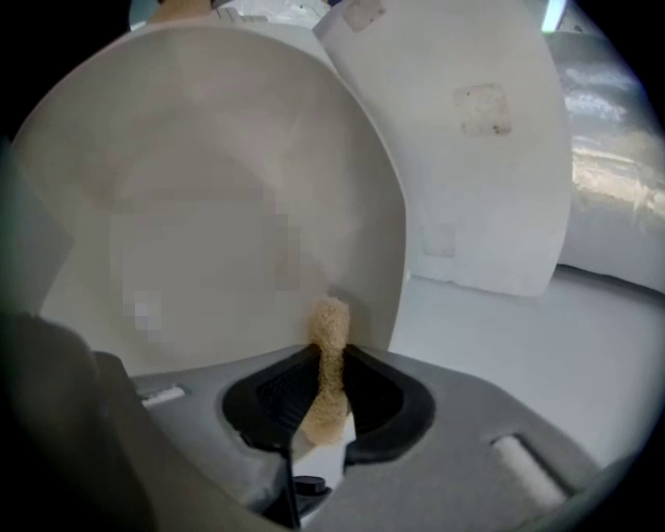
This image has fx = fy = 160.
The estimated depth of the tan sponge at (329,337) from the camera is 4.0 inches.
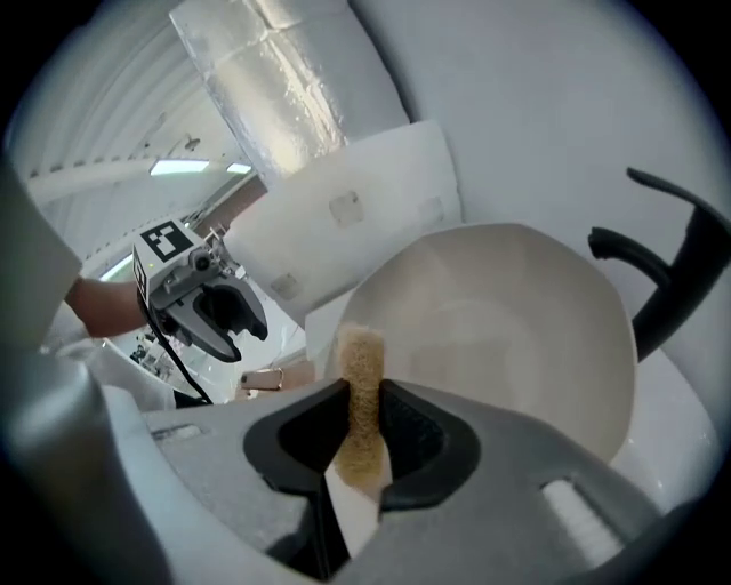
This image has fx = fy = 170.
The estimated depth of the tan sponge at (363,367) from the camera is 4.1 inches.
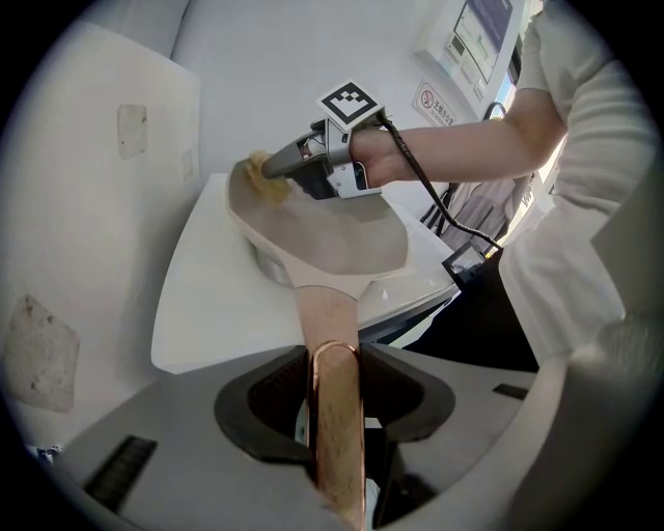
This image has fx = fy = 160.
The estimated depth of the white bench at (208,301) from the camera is 4.7 inches.
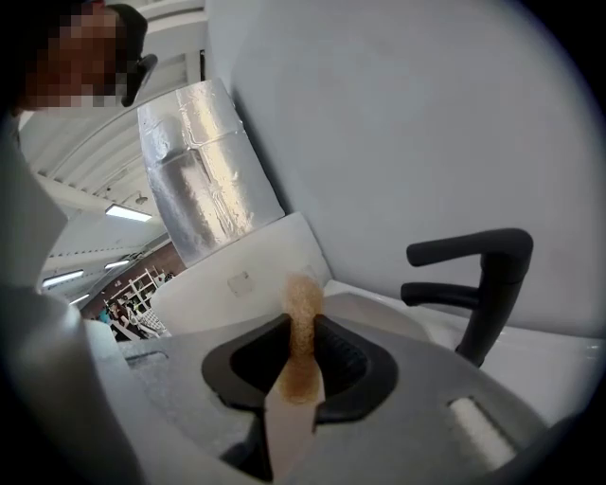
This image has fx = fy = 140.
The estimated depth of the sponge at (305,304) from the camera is 4.1 inches.
